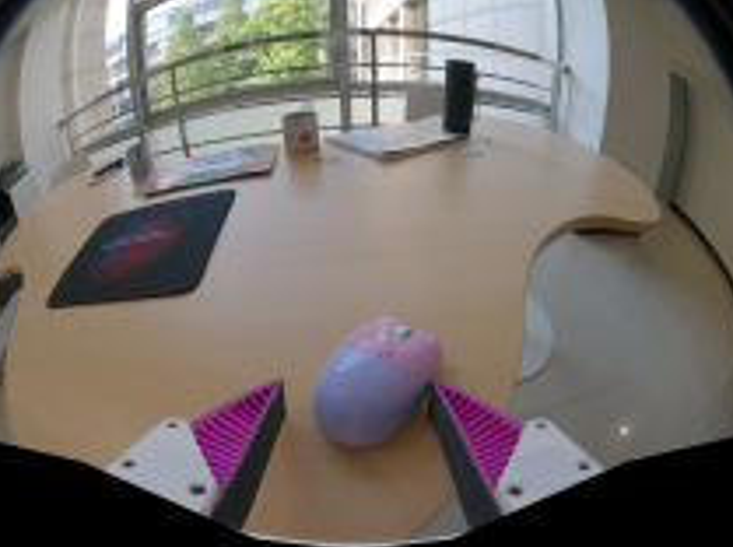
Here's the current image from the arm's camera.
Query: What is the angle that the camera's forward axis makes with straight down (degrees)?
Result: 50
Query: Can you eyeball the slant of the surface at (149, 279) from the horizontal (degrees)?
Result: 0
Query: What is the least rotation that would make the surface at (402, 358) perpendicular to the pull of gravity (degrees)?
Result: 15
